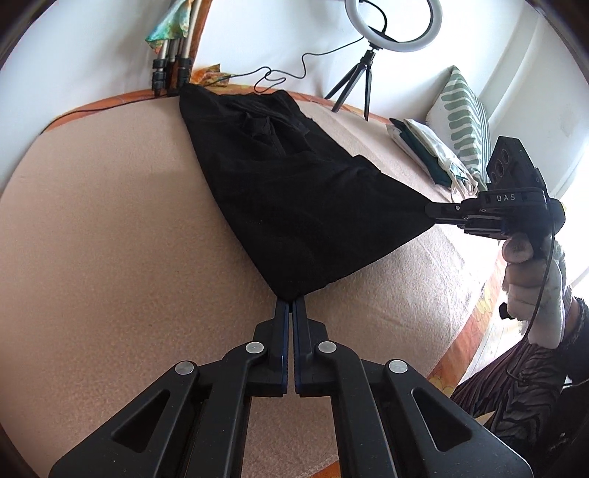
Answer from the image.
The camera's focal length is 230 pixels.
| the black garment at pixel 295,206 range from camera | 8 in. |
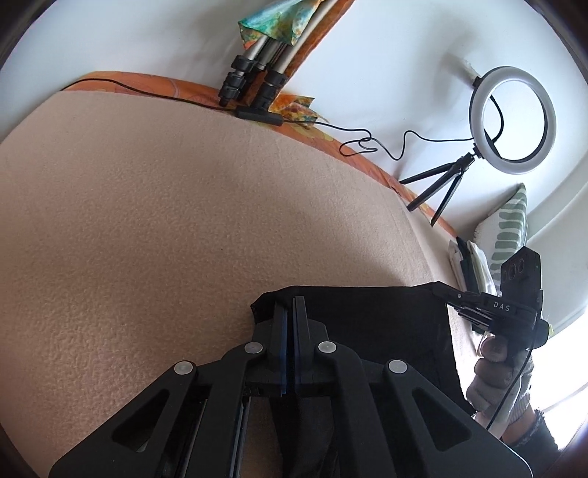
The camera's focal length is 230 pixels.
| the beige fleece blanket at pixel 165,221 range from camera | 5 in. |
